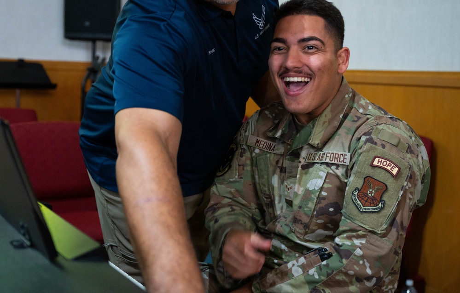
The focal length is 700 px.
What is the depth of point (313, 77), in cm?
179.6
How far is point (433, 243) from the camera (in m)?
2.511
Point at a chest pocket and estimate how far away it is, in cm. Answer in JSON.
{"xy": [289, 197], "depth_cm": 179.4}
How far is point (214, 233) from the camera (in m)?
1.792
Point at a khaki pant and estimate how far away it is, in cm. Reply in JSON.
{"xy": [122, 234], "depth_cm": 193.3}
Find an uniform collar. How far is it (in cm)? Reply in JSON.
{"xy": [317, 124], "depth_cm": 177.5}
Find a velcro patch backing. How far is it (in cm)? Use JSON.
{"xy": [374, 188], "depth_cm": 161.7}
